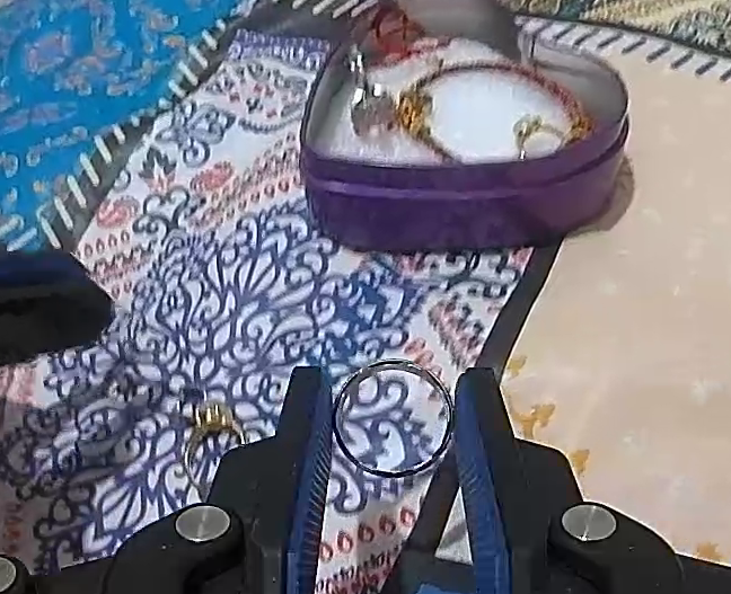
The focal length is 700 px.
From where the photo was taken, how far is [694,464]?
0.144 meters

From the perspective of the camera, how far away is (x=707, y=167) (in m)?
0.210

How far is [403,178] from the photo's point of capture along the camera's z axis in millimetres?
186

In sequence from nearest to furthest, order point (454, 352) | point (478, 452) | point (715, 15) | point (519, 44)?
point (478, 452), point (454, 352), point (519, 44), point (715, 15)

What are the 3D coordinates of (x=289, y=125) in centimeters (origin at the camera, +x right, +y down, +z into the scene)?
(-2.9, -6.4, 25.4)

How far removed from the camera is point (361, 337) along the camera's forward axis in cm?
18.7

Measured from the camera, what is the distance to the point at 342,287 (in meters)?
0.202

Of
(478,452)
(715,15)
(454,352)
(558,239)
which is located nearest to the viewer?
(478,452)

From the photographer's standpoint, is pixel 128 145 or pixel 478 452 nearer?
pixel 478 452

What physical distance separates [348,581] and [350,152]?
0.381 feet

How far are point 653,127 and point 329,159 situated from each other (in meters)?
0.119

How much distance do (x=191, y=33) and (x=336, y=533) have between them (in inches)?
10.73

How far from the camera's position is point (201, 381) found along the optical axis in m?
0.193

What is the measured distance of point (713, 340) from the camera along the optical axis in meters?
0.169

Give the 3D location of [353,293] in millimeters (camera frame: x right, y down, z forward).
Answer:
(-3, -1, 200)

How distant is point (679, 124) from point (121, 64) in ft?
0.861

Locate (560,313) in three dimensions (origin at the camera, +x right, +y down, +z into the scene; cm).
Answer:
(5.1, 0.5, 17.8)

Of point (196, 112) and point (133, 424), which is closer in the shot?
point (133, 424)

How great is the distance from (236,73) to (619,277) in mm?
178

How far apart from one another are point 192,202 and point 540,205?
13.0 cm

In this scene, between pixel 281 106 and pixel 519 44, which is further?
pixel 281 106

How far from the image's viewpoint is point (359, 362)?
18.1 centimetres

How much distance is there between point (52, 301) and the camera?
15.4 cm
